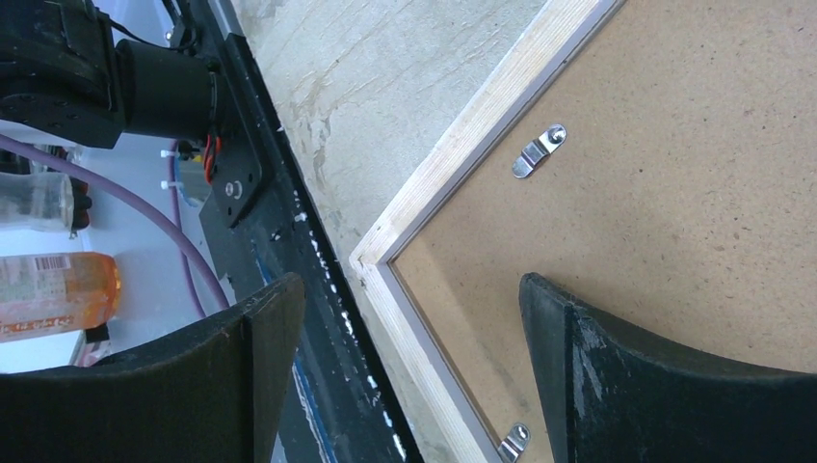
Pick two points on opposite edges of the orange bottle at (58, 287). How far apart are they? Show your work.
Actual size ≈ 9.8 cm
Endpoints: (56, 253), (61, 331)
Size in pixels = √((61 − 56)² + (331 − 253)²) = 78 px
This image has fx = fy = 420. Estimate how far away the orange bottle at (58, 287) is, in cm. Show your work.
Distance = focal length × actual size ÷ size in pixels = 420 × 9.8 ÷ 78 = 52.8 cm
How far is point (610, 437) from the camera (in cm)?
8.2
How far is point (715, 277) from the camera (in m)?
0.118
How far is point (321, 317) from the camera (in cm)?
25.7
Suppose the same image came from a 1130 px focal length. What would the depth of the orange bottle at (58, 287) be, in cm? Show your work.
Distance = focal length × actual size ÷ size in pixels = 1130 × 9.8 ÷ 78 = 142.0 cm
